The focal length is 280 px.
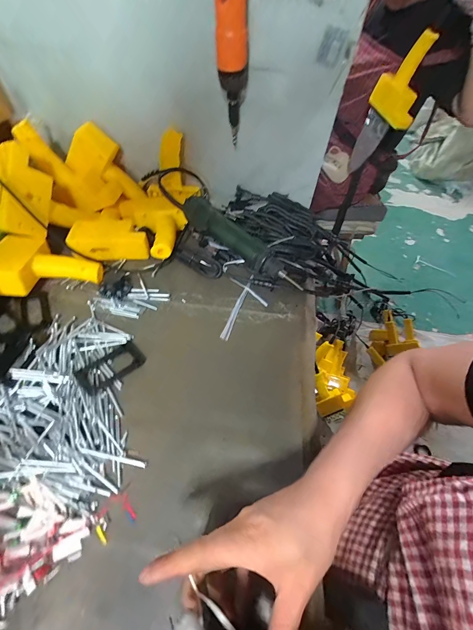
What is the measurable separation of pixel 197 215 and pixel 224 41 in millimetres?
222

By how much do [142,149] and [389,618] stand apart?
0.73m

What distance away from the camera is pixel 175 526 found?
268 mm

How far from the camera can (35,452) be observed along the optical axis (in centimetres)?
29.3

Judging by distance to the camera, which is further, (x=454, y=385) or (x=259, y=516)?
(x=454, y=385)

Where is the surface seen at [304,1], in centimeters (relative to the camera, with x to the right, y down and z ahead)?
(8.0, -36.9, 33.1)

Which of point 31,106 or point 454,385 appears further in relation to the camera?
point 31,106

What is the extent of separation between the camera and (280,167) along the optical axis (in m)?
0.50

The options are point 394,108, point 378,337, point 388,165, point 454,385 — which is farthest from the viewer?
point 378,337

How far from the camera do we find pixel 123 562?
0.25 m

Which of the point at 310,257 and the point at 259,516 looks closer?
the point at 259,516

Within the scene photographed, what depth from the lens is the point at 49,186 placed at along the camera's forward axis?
1.471ft

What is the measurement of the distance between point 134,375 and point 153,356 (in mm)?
34

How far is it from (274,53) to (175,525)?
1.888ft

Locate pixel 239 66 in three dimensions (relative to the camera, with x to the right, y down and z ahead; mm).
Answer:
(4, -333, 375)

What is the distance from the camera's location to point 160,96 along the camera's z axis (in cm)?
46.5

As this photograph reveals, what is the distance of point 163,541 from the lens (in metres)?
0.26

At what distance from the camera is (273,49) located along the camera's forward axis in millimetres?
376

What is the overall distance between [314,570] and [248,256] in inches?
15.27

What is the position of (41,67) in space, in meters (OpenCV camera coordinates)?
(-0.310, -0.394, 0.447)

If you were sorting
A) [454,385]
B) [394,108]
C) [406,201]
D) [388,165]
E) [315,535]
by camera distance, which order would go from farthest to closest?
[406,201]
[388,165]
[394,108]
[454,385]
[315,535]

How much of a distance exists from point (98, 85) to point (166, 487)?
0.61 metres

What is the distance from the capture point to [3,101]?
0.47m
